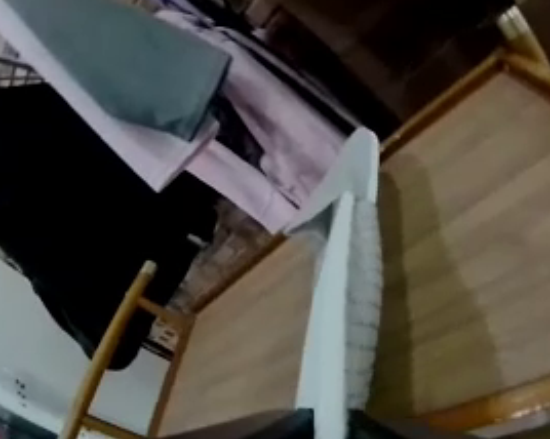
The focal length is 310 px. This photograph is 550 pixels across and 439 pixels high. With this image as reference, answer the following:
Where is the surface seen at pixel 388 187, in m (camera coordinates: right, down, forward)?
(0.104, -0.031, 0.274)

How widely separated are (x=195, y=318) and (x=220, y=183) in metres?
0.258

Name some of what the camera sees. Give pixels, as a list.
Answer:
- slipper (343, 273)

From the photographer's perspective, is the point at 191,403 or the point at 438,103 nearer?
the point at 438,103

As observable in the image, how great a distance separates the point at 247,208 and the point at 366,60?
0.330 metres

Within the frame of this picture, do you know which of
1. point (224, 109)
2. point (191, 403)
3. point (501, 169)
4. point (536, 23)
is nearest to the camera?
point (501, 169)

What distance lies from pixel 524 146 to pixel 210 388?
430 millimetres

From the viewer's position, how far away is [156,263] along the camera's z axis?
0.683m

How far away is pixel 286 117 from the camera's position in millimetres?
427

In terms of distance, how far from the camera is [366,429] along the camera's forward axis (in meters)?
0.080

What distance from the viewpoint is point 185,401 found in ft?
1.346

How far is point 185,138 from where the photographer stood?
0.387 meters

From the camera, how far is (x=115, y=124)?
1.263 ft

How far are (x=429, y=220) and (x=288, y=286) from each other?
0.203 meters

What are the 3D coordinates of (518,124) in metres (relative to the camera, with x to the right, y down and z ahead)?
(0.172, -0.075, 0.181)

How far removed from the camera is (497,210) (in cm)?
16.0

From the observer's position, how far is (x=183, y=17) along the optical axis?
440 millimetres

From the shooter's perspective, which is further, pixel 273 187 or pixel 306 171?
pixel 273 187
